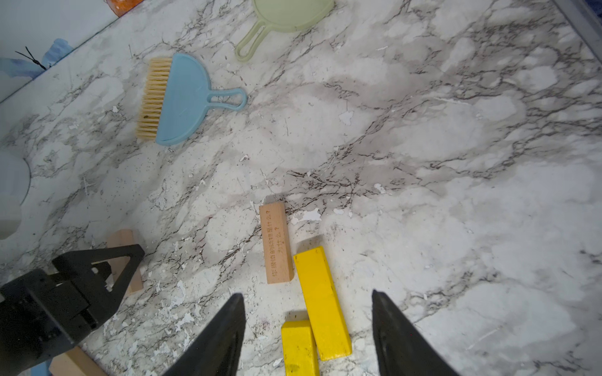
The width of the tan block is 2.8 cm.
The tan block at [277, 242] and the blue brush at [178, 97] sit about 22.5 cm from each other.
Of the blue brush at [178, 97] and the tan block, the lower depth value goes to the tan block.
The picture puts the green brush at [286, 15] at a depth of 26.2 cm.
